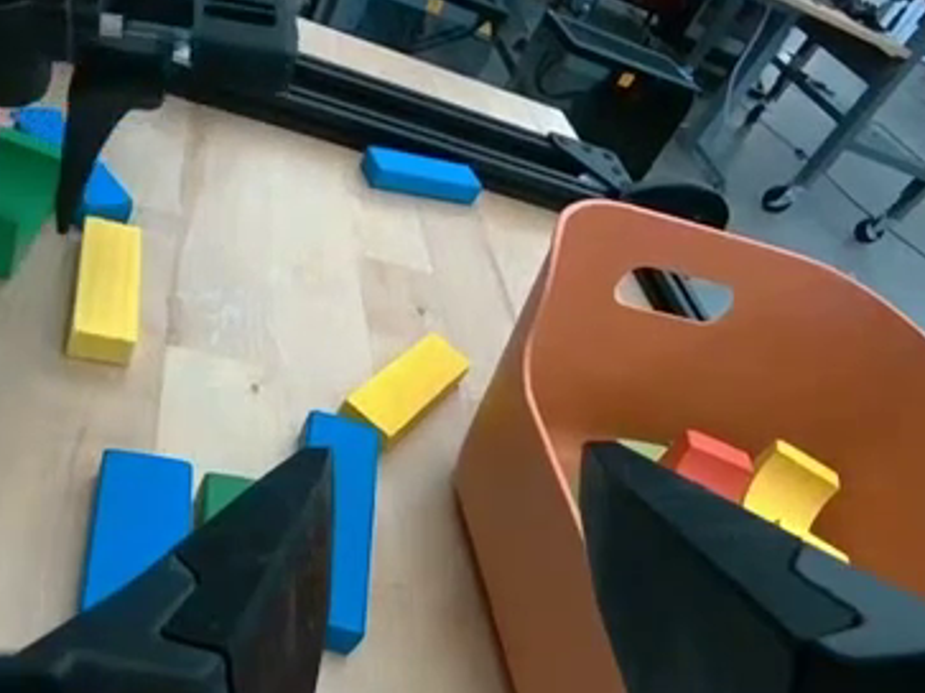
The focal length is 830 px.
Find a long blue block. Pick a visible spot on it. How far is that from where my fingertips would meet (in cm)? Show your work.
Where the fingertips would meet: at (452, 480), depth ≈ 10.9 cm
Long blue block: at (398, 171), depth ≈ 49.3 cm
Ahead = object depth - fingertip depth = 49.3 - 10.9 = 38.4 cm
Right of the fingertips ≈ 0.5 cm
Down from the fingertips ≈ -11.8 cm
Straight-line distance = √(ahead² + right² + down²) = √(38.4² + 0.5² + (-11.8)²) = 40.2 cm
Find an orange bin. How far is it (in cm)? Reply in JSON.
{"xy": [811, 370], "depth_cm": 36.2}
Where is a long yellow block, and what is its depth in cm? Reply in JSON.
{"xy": [103, 332], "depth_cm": 30.8}
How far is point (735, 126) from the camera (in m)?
3.64
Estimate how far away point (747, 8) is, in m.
3.52
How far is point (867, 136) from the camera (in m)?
3.43
